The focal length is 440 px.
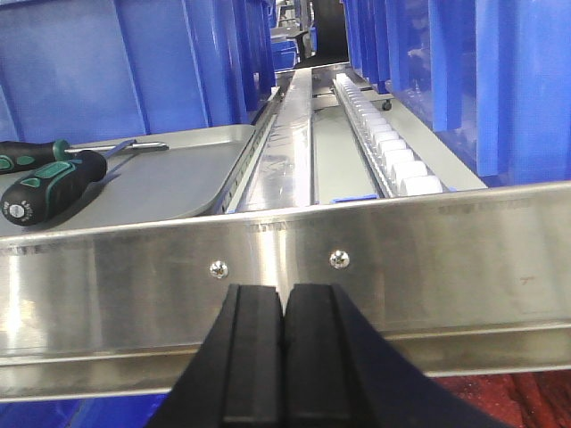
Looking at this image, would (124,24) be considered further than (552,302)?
Yes

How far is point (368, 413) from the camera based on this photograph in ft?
0.200

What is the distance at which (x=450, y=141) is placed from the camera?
336 millimetres

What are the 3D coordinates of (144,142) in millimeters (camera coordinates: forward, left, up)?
(448, 144, 60)

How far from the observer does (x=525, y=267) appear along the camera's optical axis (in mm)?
194

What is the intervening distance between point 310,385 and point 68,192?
26.7 centimetres

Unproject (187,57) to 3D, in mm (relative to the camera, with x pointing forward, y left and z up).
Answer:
(433, 96, 141)

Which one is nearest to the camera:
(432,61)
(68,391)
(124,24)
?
(68,391)

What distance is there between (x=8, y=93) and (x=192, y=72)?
19.7cm

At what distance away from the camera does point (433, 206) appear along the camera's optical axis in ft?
0.633

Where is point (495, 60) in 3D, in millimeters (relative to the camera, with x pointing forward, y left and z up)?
(221, -105, 71)

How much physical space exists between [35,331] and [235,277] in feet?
0.347

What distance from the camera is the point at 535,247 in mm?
193

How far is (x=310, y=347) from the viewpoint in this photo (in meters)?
0.081

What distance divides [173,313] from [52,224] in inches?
5.37

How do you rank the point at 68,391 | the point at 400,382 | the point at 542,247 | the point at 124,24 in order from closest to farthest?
1. the point at 400,382
2. the point at 542,247
3. the point at 68,391
4. the point at 124,24

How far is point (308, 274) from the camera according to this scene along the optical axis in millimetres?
201

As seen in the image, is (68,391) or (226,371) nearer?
(226,371)

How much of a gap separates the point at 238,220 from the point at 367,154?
0.237 meters

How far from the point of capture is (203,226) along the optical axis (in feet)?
0.679

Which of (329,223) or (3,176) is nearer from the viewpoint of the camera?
(329,223)

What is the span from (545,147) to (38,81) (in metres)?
0.457

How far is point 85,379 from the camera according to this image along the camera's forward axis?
0.226m
